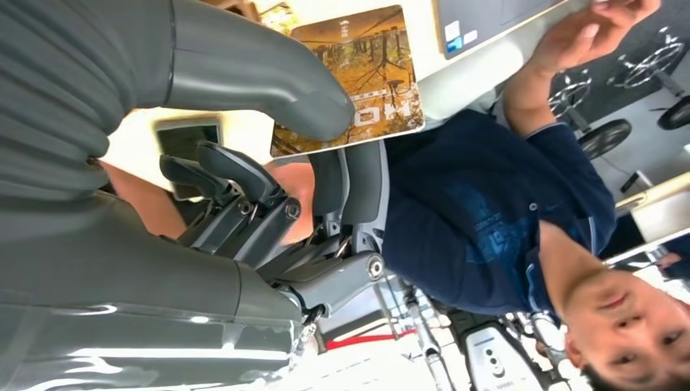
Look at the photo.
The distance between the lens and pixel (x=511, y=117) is 760 mm.
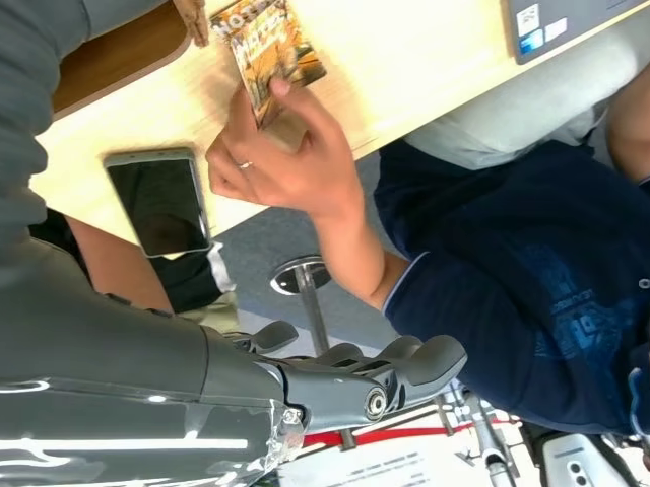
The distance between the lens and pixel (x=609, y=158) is 677 mm.
